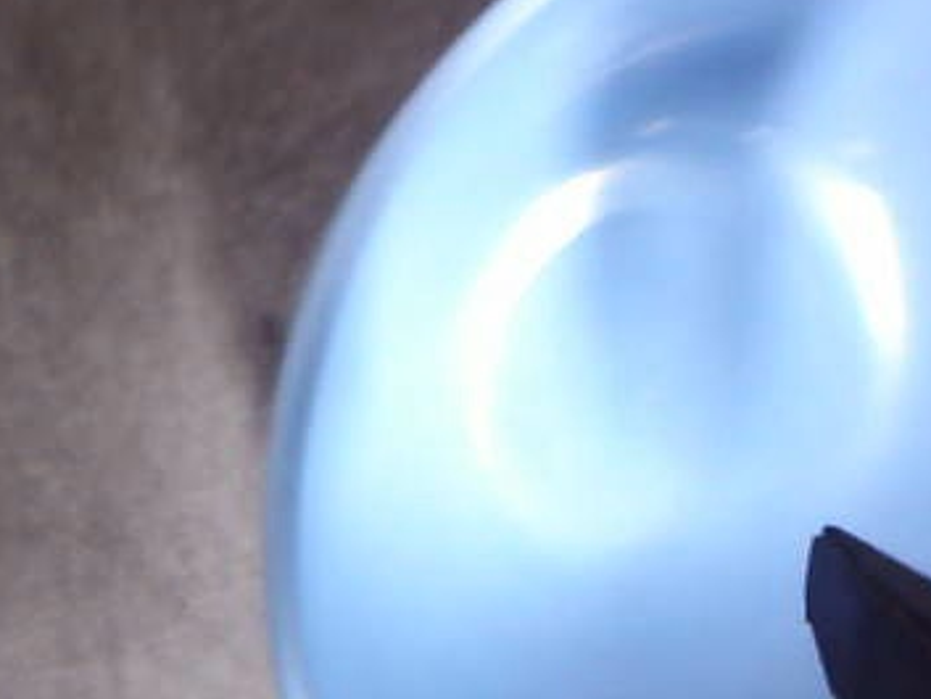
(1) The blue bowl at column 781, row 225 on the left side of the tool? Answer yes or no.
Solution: No.
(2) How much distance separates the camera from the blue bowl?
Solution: Around 17.7 cm.
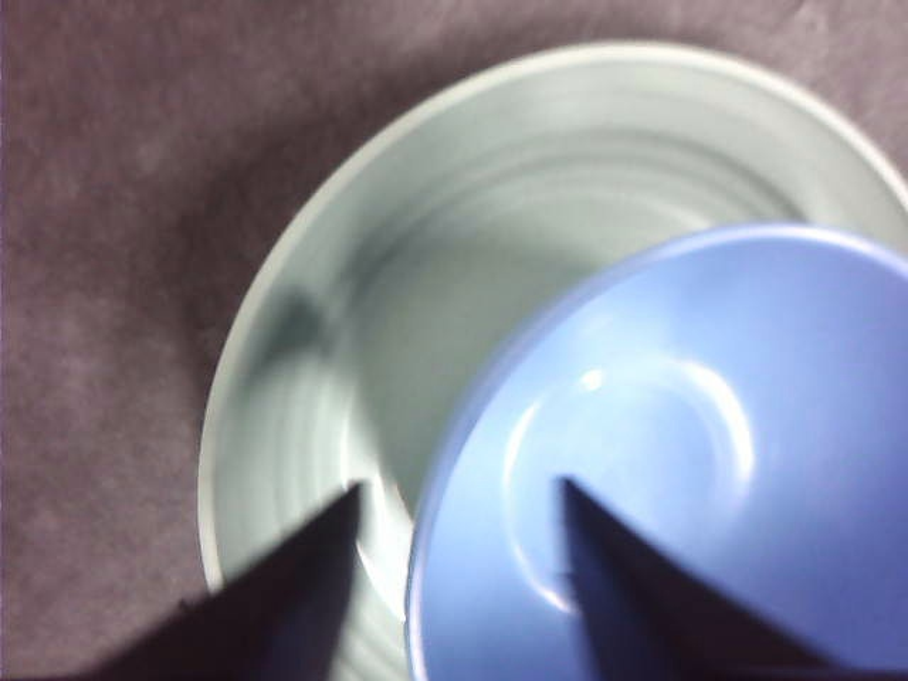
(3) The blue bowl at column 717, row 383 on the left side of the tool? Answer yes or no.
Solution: No.
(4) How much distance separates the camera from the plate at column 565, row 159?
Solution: Around 16.4 cm.
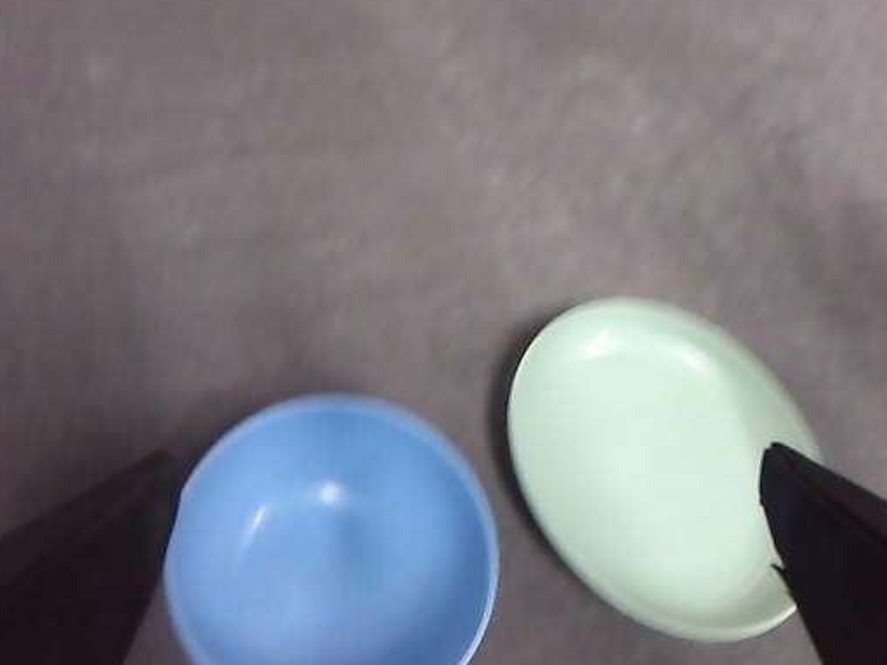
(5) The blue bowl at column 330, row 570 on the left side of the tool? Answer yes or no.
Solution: Yes.
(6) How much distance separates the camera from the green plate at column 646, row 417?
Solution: Around 48.0 cm.
